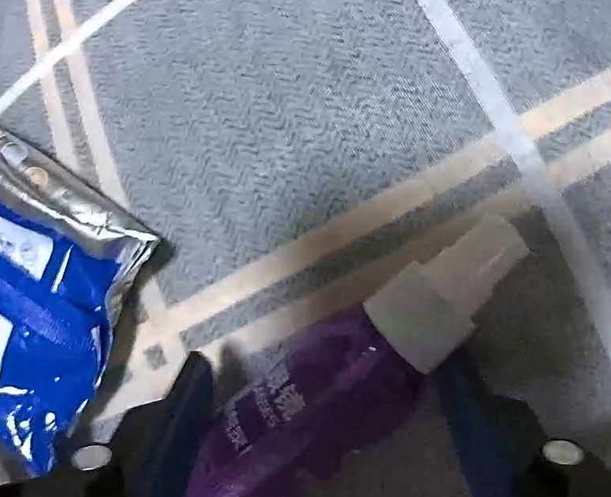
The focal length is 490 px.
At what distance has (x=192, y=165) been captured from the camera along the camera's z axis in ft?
0.464

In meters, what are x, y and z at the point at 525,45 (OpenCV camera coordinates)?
(0.060, -0.056, 0.116)

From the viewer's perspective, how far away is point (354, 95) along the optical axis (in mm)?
129

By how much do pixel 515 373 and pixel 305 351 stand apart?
0.055 m

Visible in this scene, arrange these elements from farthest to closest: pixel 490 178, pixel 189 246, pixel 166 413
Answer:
1. pixel 189 246
2. pixel 490 178
3. pixel 166 413

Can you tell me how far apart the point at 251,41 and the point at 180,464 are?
0.116 metres

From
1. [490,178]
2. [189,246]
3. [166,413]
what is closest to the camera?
[166,413]

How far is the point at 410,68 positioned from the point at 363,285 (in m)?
0.060

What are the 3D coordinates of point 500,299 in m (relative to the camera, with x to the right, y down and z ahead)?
(0.049, 0.013, 0.117)

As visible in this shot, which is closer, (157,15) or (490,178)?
(490,178)

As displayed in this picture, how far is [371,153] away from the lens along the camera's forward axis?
127mm

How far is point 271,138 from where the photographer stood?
13.5cm

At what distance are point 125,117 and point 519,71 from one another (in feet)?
0.396

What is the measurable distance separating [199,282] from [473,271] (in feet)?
0.252

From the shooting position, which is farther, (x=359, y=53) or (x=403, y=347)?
(x=359, y=53)

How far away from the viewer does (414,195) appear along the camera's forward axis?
4.89 inches

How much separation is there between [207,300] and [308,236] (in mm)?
35

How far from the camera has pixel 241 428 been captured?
11.0 centimetres

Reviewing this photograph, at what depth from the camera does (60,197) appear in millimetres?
138

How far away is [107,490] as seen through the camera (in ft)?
0.239

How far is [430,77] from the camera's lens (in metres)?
0.124

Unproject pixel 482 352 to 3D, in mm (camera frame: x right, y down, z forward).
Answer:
(45, 27, 118)

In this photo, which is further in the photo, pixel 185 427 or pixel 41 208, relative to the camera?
pixel 41 208
